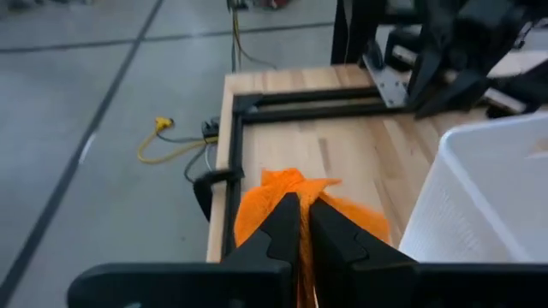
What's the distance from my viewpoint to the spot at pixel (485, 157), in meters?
Approximately 0.226 meters.
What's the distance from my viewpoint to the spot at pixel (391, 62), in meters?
Approximately 0.400 meters.
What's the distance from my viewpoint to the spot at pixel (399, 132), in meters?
Approximately 0.491 meters.
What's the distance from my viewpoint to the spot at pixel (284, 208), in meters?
Approximately 0.090 meters.
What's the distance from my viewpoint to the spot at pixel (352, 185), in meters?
Approximately 0.430 meters.
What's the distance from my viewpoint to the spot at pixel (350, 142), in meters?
Approximately 0.487 meters.
